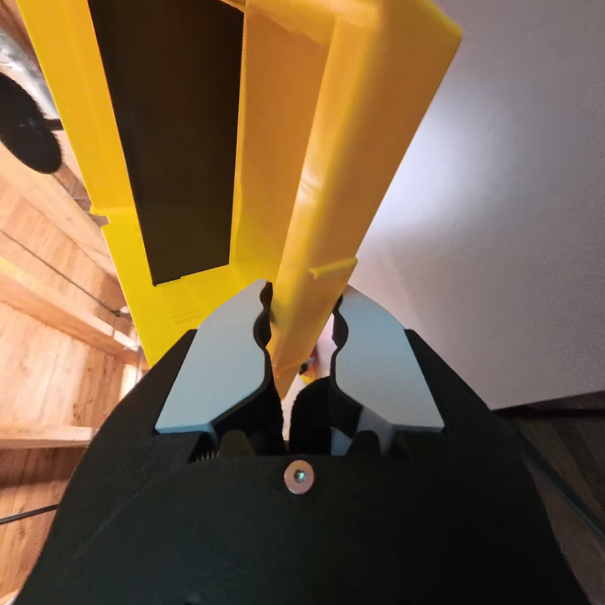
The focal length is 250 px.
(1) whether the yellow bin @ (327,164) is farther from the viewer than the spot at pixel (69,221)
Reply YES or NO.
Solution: NO.
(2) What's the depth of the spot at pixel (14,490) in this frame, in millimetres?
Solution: 2361
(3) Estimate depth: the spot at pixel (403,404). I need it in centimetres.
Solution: 6.7
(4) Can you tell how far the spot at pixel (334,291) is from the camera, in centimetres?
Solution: 10.5
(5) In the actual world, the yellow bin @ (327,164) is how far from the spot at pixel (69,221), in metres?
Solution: 4.425
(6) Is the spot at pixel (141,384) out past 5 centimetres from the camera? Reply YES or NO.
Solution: YES.
